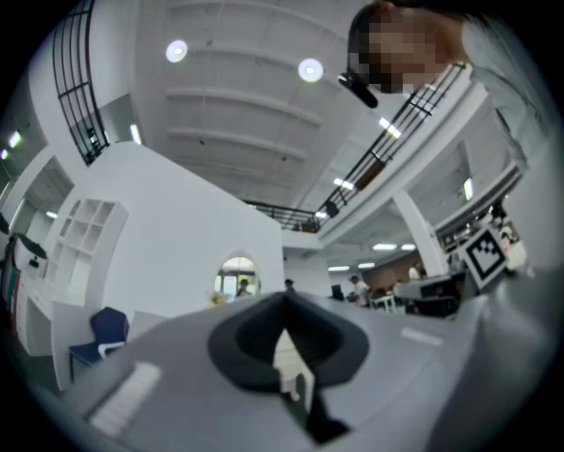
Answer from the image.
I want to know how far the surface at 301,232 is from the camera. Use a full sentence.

The surface at 301,232 appears at a camera distance of 141.8 inches.

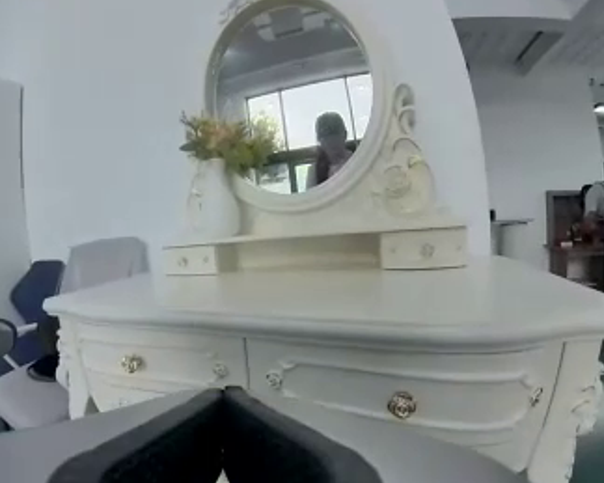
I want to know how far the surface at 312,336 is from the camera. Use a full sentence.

The surface at 312,336 appears at a camera distance of 12.2 inches.

